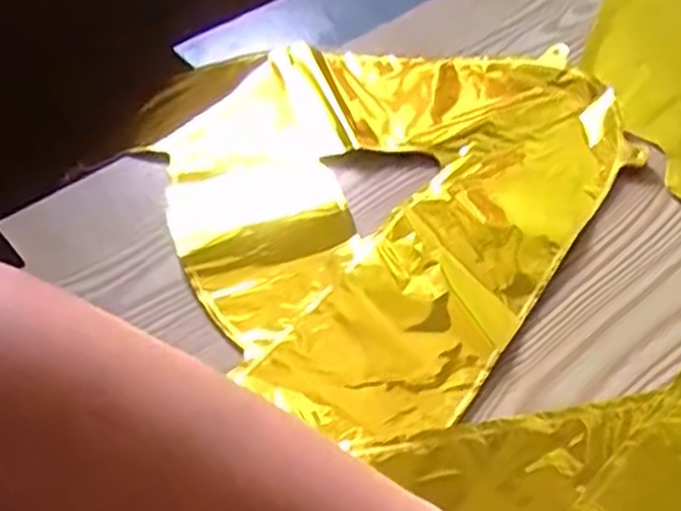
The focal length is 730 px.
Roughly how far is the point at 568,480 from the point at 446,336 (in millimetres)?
96

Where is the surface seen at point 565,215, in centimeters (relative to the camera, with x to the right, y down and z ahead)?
(13.3, -2.4, 41.9)

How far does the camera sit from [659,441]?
326 mm

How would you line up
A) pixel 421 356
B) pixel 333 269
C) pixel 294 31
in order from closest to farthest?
pixel 421 356 → pixel 333 269 → pixel 294 31

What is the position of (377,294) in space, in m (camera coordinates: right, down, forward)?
(0.021, 0.021, 0.397)

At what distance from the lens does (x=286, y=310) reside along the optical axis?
0.40m

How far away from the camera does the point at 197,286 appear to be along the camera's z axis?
41.4cm

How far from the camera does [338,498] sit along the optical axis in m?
0.26

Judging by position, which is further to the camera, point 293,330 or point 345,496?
point 293,330

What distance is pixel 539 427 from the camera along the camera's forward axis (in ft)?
1.12

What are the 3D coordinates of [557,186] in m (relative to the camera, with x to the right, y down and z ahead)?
(0.132, -0.042, 0.434)

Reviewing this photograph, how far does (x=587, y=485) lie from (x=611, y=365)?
6.8 cm

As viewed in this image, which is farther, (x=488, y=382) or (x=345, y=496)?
(x=488, y=382)

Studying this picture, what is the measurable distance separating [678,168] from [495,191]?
12.2 centimetres

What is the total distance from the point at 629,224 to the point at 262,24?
1.129 ft

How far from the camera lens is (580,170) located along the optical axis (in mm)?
440

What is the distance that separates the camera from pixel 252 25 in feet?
2.00

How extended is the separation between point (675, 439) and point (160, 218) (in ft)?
1.00

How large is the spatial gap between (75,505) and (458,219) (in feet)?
0.80

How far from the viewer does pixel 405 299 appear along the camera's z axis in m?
0.39

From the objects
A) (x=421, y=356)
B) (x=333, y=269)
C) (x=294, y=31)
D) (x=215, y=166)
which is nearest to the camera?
(x=421, y=356)

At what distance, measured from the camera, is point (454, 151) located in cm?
46.6

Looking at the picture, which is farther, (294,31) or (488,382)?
(294,31)
